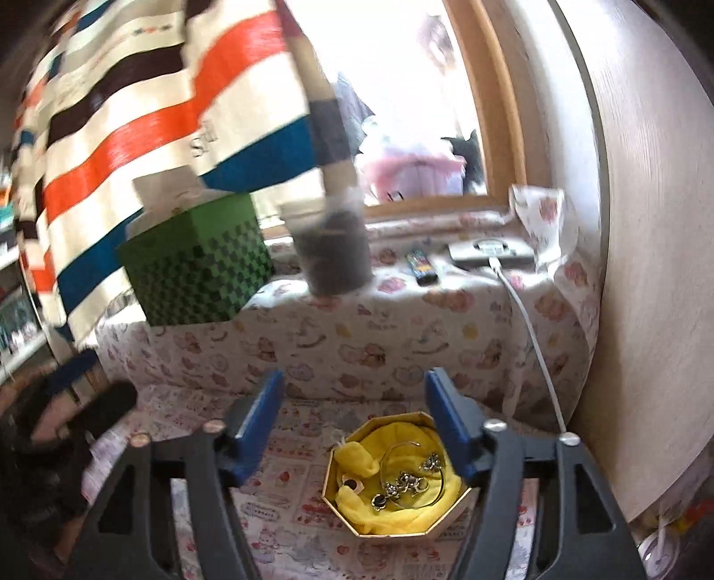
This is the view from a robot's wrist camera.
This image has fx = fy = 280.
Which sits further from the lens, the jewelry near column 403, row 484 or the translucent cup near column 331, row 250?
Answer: translucent cup
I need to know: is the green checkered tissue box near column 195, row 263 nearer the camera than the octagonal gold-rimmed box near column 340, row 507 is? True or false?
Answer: False
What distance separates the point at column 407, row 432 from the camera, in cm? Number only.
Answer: 22.6
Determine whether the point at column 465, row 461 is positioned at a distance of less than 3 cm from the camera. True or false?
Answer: False
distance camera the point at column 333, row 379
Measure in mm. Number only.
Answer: 321
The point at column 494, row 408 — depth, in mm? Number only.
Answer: 291
